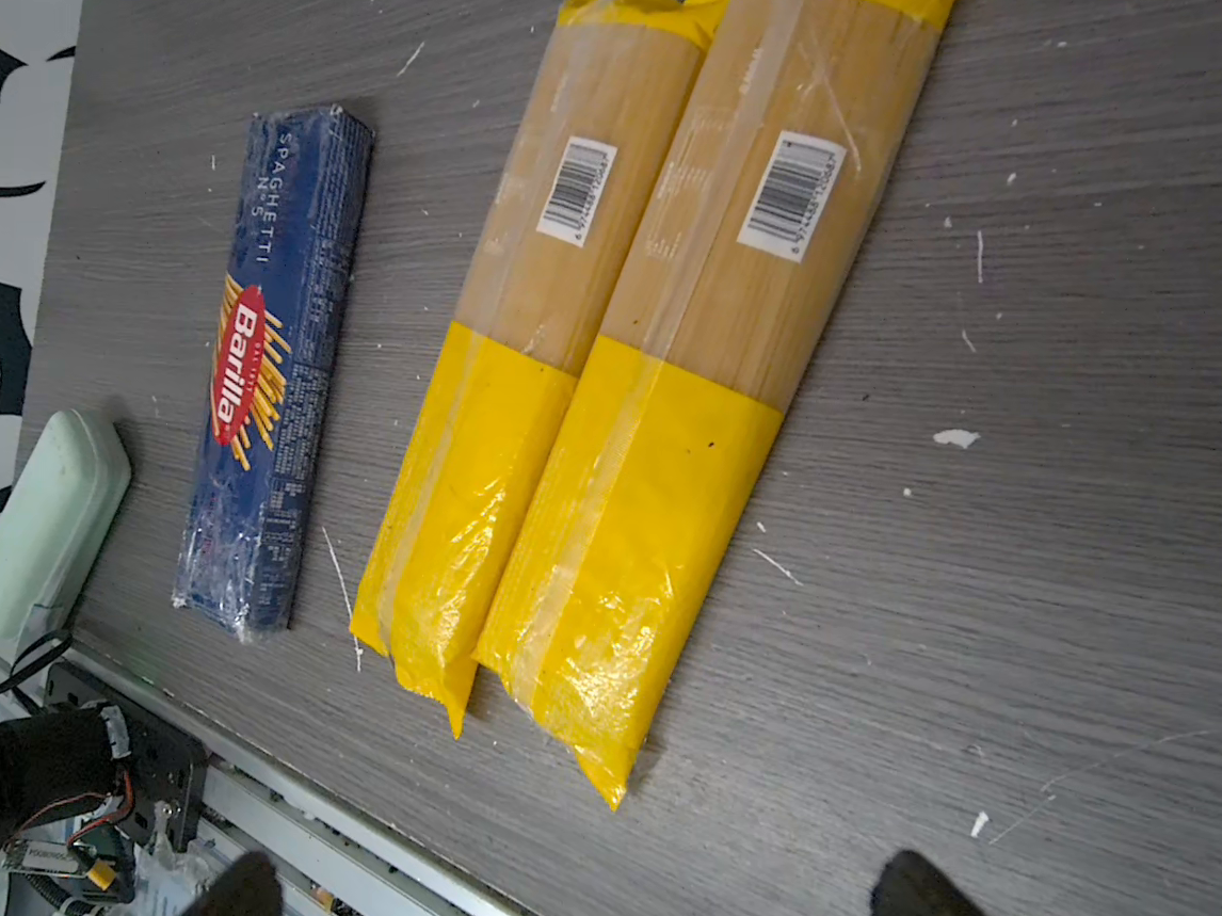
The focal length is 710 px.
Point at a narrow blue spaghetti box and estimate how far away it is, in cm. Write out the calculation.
Location: (304, 147)
Edge pixels: (214, 361), (329, 380)
Size in pixels = √((329 - 214)² + (380 - 361)²) = 117 px
Actual size ≈ 6.8 cm
Distance from the camera = focal length × actual size / size in pixels = 710 × 6.8 / 117 = 41.3 cm
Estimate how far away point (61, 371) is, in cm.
59.0
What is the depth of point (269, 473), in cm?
38.4
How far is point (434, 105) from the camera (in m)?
0.383
